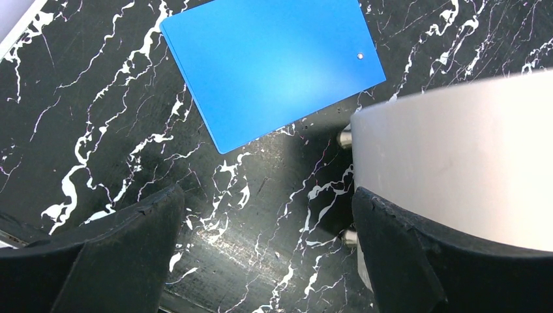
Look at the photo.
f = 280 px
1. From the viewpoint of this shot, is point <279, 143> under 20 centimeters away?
No.
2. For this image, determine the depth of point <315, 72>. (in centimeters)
34.8 centimeters.
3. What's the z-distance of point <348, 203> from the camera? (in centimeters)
36.9 centimeters.
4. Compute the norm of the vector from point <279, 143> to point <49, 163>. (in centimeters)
24.6 centimeters.
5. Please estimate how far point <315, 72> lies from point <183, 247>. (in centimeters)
26.1 centimeters.
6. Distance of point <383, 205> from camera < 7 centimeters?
No.
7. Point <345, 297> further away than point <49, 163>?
Yes.
